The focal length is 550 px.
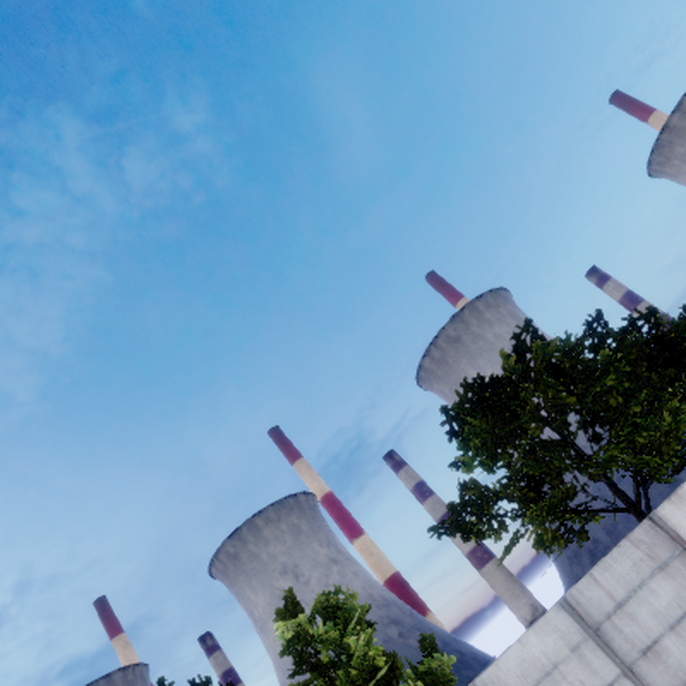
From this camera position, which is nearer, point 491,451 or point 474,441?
point 491,451

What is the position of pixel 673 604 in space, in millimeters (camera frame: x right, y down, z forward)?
(7323, 5823, 11249)

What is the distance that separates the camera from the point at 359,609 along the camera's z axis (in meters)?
16.0

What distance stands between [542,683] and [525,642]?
896mm

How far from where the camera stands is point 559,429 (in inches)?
604

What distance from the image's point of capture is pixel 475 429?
1669cm

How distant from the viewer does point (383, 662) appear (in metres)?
14.4

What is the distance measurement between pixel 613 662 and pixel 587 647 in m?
0.58

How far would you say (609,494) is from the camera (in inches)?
2880

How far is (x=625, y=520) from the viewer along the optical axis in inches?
2769

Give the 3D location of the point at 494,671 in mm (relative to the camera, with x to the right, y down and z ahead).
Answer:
(3577, 7713, 11965)

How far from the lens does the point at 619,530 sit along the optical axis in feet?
231

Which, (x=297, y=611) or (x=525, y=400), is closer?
(x=525, y=400)

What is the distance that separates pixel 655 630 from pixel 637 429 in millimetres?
6776

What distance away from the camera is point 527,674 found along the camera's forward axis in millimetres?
11698

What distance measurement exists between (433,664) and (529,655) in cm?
435

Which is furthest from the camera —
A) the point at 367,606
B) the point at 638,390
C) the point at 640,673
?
the point at 367,606

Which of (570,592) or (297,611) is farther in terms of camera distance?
(297,611)

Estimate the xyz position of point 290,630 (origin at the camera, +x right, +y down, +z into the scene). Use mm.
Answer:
(-1536, 8869, 16130)

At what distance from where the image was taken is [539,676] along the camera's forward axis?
11599 mm

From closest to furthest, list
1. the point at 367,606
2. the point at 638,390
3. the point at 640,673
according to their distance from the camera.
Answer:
the point at 640,673, the point at 638,390, the point at 367,606

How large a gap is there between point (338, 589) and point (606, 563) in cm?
821

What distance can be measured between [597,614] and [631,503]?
4836 mm
